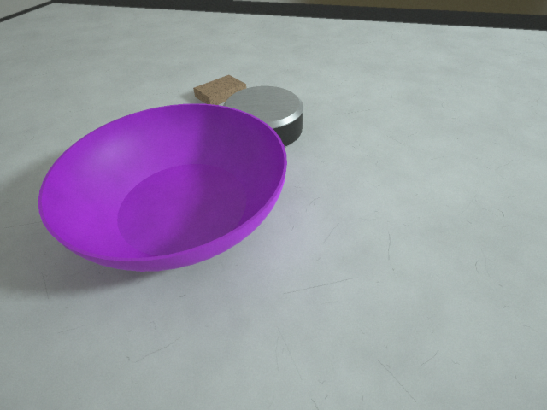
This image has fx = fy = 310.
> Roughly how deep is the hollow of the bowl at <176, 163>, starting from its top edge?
roughly 4.5 centimetres
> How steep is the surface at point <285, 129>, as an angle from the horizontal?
roughly 89 degrees
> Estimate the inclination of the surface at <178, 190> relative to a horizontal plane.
roughly 0 degrees
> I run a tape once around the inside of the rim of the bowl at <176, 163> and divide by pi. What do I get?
roughly 17.3 centimetres
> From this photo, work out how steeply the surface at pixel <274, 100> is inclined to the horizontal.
roughly 0 degrees
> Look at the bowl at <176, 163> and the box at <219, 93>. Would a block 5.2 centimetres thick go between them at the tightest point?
yes
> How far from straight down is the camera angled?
roughly 44 degrees
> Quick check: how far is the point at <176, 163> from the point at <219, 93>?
roughly 13.0 centimetres
